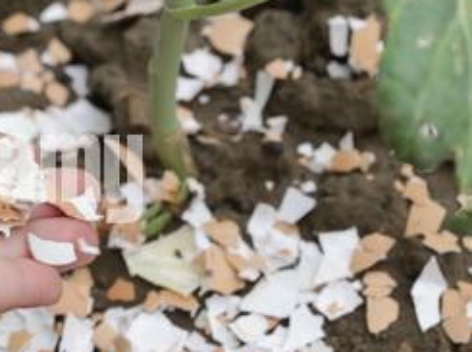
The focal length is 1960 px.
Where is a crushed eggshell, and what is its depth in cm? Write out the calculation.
Position in the image: (428, 295)
Edge pixels: (424, 329), (432, 258)
Span in the image = √((432 − 424)² + (329 − 258)²) = 71 px
Real span ≈ 2.1 cm
Depth = focal length × real span / span in the image = 1960 × 2.1 / 71 = 58.0 cm
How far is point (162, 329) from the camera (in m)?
0.578
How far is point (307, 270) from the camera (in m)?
0.584
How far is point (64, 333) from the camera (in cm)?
57.8
